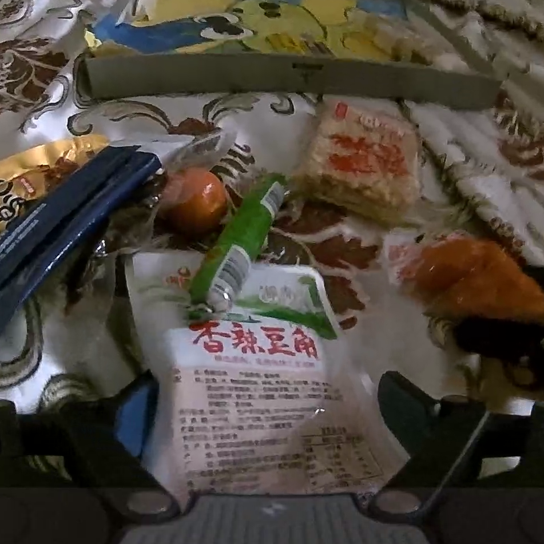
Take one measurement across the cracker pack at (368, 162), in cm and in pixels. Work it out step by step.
Real size ≈ 7.0 cm
Edges: (312, 142), (419, 180)
Size in the image = √((419 - 312)² + (180 - 142)²) = 114 px
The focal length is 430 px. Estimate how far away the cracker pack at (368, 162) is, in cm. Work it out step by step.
Depth = focal length · real size / size in the image = 430 · 7.0 / 114 = 26.4 cm
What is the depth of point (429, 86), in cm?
31.7
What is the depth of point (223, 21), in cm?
40.9
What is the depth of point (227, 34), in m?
0.386
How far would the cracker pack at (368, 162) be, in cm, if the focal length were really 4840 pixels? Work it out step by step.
Depth = focal length · real size / size in the image = 4840 · 7.0 / 114 = 297.2 cm
